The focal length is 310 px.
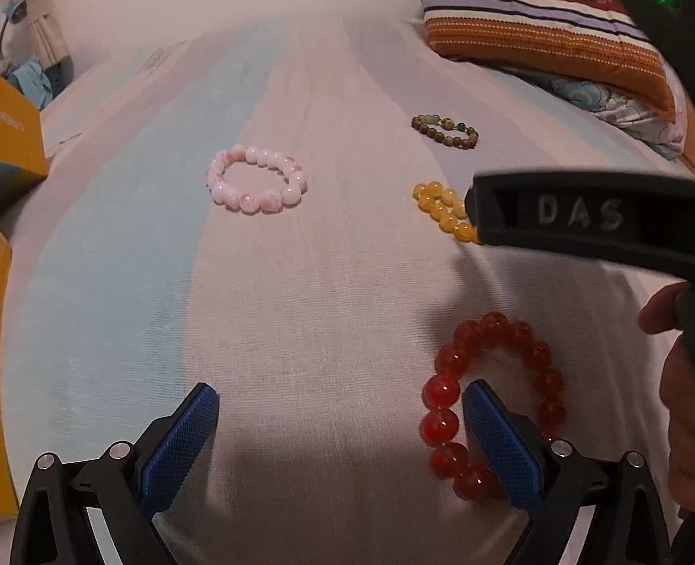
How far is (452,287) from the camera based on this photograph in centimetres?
14.0

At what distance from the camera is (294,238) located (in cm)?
15.2

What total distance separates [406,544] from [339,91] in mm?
397

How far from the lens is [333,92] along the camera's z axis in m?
0.311

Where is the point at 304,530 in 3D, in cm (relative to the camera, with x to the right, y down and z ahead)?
(-1.4, 8.4, 7.9)

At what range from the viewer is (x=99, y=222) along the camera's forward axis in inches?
6.40

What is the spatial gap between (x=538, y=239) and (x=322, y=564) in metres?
0.120

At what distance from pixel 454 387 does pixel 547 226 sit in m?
0.068

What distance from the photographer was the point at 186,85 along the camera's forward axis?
38.2cm

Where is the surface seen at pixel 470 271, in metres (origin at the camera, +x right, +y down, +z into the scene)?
(0.062, -0.006, 0.146)

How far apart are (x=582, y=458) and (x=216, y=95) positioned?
0.462 meters

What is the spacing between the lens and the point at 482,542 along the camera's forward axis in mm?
75

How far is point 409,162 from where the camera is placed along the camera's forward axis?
0.663 ft

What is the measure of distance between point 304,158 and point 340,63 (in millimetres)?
357

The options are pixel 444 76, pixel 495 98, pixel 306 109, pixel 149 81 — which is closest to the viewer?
pixel 306 109

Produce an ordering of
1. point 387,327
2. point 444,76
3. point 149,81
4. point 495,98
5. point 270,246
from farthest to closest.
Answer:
point 149,81
point 444,76
point 495,98
point 270,246
point 387,327

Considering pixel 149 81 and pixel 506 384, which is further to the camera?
pixel 149 81

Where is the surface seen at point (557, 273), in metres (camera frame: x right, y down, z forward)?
(0.123, -0.007, 0.150)

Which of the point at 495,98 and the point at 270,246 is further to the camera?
the point at 495,98

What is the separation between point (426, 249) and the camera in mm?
153

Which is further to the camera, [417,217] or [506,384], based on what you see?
[417,217]

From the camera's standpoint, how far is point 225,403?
4.09 inches

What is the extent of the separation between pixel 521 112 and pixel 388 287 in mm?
402
